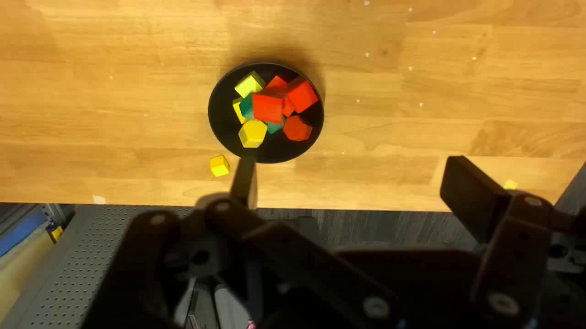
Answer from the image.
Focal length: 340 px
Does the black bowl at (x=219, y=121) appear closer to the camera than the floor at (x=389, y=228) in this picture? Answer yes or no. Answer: Yes
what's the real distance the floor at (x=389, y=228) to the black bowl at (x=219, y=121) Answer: Just about 1445 mm.
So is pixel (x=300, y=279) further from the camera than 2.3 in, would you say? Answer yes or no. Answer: Yes
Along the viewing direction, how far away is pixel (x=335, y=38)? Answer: Around 476 mm.
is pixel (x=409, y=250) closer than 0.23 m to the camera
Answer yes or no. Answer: Yes
